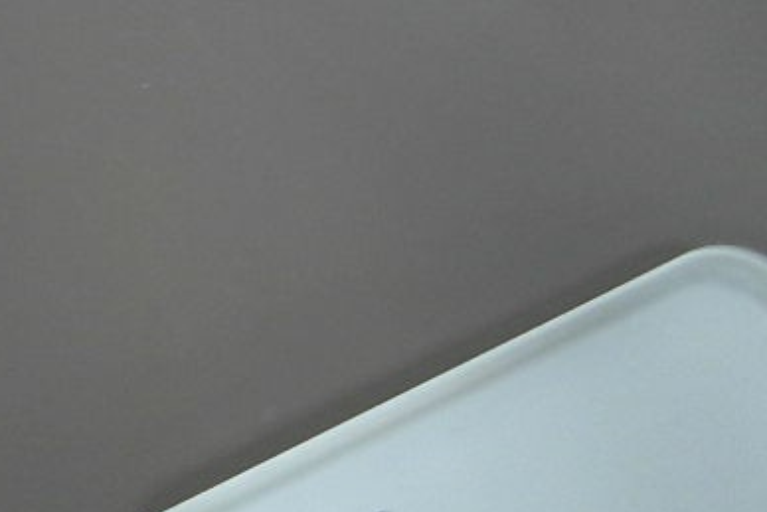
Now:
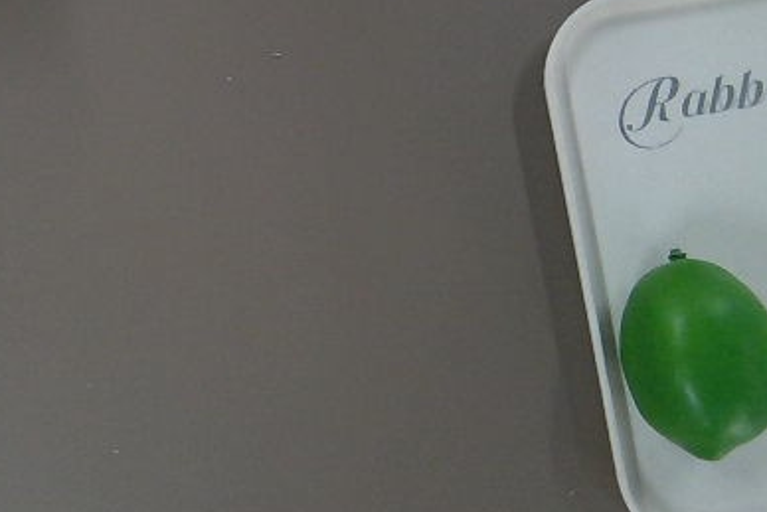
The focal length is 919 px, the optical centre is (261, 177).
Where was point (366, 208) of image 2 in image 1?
out of view
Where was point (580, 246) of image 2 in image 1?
out of view
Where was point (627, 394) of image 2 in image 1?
out of view
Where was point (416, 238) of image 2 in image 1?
out of view
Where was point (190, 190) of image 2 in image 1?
out of view
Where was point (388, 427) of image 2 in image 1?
out of view
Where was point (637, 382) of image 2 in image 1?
out of view
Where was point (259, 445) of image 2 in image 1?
out of view
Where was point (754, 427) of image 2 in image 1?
out of view
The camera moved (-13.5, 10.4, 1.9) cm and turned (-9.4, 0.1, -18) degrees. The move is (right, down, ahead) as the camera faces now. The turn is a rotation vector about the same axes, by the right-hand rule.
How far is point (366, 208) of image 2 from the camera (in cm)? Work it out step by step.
In image 1: out of view, so can't triangulate
Depth ≈ 37.5 cm
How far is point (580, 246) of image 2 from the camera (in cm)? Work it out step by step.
In image 1: out of view, so can't triangulate
Depth ≈ 36.4 cm
